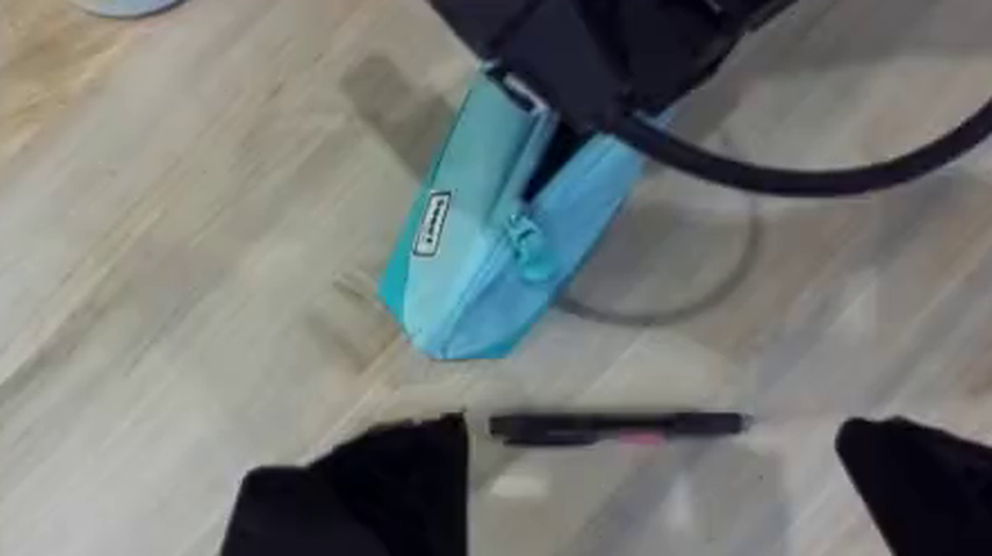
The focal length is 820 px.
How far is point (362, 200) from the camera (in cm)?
44.3
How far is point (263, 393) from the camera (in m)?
0.434
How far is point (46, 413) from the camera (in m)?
0.438
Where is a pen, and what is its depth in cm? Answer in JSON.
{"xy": [613, 431], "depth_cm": 41.8}
